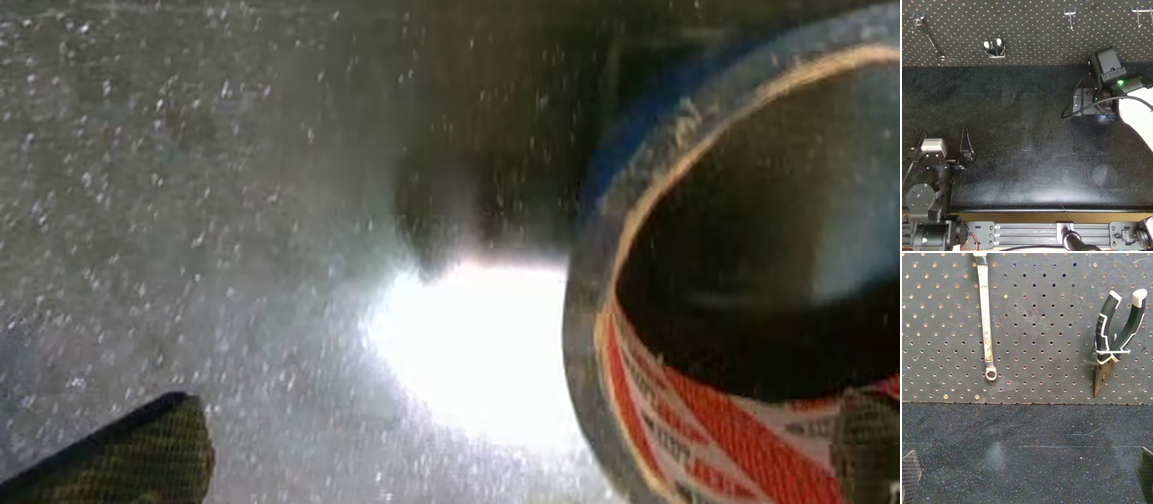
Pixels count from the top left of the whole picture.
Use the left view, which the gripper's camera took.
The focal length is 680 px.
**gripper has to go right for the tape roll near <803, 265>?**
Yes

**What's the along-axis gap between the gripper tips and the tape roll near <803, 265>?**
44 millimetres

